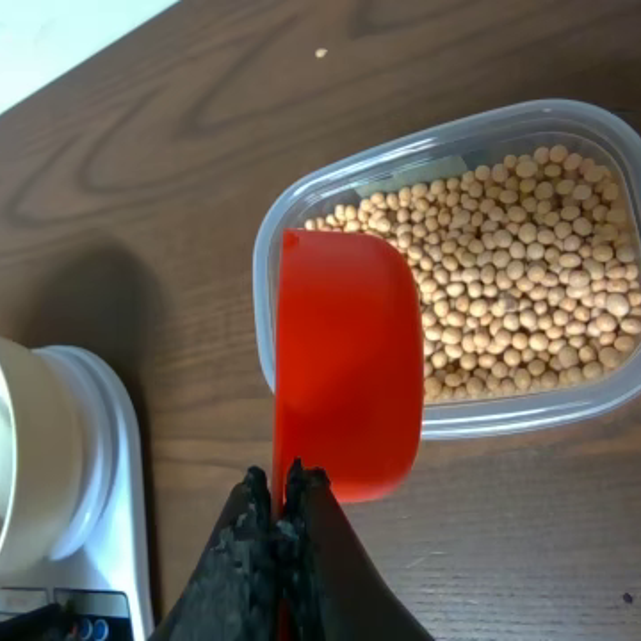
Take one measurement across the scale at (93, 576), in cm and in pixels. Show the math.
Physical size: about 14.8 cm
Edges: (70, 604), (115, 375)
Apparent size = sqrt((115 - 70)^2 + (604 - 375)^2) = 233 px
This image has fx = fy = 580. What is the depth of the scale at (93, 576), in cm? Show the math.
Depth = focal length * physical size / apparent size = 580 * 14.8 / 233 = 36.8 cm
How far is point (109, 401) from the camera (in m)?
0.369
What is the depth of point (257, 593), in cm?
6.2
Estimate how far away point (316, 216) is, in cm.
26.8
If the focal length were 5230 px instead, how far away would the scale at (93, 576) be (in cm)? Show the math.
Depth = focal length * physical size / apparent size = 5230 * 14.8 / 233 = 332.2 cm
